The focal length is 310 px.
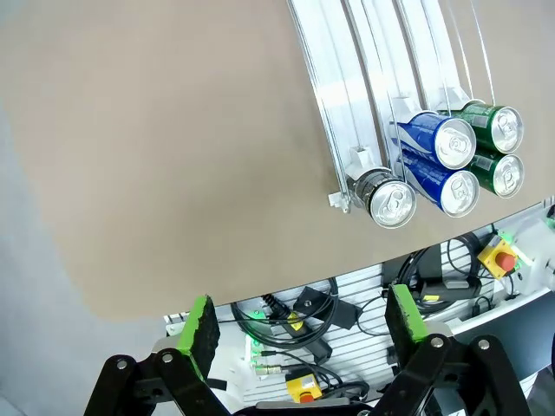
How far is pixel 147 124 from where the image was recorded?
0.396 meters

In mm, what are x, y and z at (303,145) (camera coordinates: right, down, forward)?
(35, -89, 413)

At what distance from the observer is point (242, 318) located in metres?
0.660

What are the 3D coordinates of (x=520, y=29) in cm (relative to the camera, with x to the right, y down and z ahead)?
(40.8, -30.6, 34.4)

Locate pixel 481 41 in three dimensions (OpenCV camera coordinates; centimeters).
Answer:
(31.3, -26.1, 35.7)

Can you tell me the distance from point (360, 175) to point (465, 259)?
0.484m

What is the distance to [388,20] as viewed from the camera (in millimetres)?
348

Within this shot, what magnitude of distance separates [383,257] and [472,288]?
1.132ft

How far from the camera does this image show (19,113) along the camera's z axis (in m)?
0.376

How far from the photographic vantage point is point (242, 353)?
611 mm

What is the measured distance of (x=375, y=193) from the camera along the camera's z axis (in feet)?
1.009

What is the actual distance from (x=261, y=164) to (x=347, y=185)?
120mm

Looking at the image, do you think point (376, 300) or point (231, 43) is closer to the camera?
point (231, 43)

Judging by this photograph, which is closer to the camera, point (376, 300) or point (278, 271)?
point (278, 271)

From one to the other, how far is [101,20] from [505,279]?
101.2cm

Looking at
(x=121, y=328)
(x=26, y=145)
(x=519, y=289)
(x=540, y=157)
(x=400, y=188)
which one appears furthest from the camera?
(x=121, y=328)

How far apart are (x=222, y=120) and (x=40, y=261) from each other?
1313 millimetres

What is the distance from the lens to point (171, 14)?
0.344 m

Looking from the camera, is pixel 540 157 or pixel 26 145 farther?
pixel 540 157

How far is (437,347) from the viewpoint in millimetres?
86

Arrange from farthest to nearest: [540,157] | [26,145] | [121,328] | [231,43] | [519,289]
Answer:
1. [121,328]
2. [519,289]
3. [540,157]
4. [26,145]
5. [231,43]

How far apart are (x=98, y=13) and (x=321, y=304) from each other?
68.0cm

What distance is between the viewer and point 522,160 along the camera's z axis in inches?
16.72
